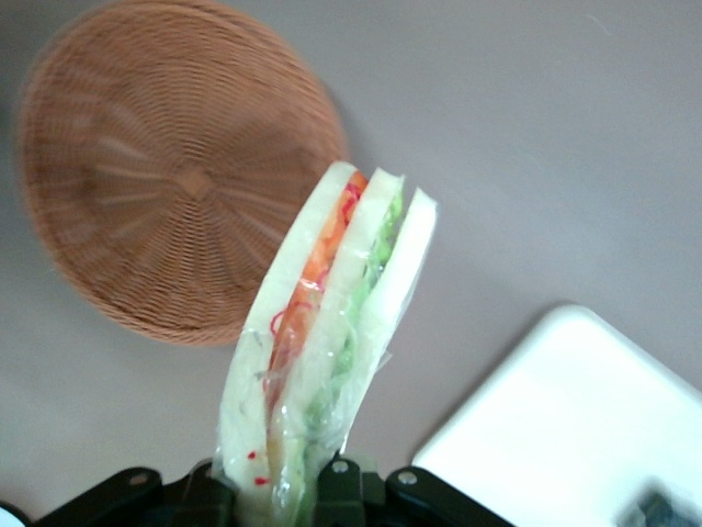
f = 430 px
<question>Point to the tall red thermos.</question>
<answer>No tall red thermos in this image</answer>
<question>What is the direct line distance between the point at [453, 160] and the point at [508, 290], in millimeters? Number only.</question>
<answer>140</answer>
